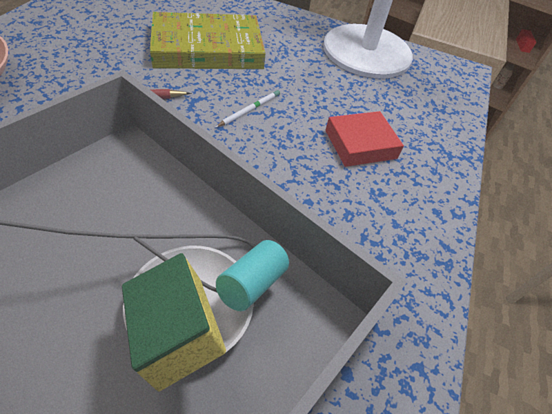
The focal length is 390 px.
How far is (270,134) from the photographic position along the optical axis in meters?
0.541

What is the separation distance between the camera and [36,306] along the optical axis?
35.8cm

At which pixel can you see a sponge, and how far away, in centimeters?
(170, 323), 27.2 centimeters

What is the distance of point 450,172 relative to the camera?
0.533 meters

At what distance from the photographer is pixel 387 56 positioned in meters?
0.674

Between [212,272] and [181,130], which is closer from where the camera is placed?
[212,272]

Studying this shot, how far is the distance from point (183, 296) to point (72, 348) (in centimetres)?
13.4

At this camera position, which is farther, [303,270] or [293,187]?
[293,187]

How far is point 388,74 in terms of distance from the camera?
2.129ft

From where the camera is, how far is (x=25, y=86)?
54.6cm

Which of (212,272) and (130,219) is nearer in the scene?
(212,272)

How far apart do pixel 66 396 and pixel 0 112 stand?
0.387 metres

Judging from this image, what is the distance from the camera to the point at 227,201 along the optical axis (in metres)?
0.457

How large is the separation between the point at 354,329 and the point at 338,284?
4.5cm

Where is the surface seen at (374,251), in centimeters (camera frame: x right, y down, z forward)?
(11.1, 5.0, 44.0)

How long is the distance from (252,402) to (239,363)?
0.034 metres

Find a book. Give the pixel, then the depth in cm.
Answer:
(205, 41), 61.4 cm

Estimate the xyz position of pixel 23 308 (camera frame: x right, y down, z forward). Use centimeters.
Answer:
(-23.1, 9.2, 35.6)

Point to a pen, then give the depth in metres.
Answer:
(248, 108), 0.559 metres

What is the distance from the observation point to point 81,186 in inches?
17.58
